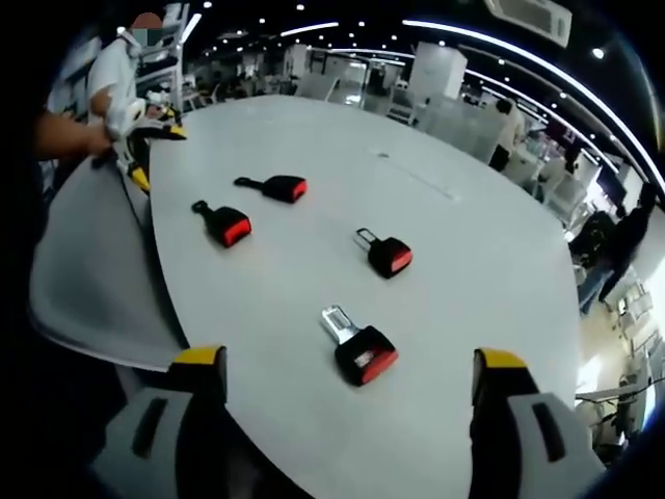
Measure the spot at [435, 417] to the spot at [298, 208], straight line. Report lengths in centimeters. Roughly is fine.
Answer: About 36 centimeters
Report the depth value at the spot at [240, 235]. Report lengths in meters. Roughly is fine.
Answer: About 0.29 meters
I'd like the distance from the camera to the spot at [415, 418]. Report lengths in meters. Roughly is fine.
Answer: About 0.16 meters
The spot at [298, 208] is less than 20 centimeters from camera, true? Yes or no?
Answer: No
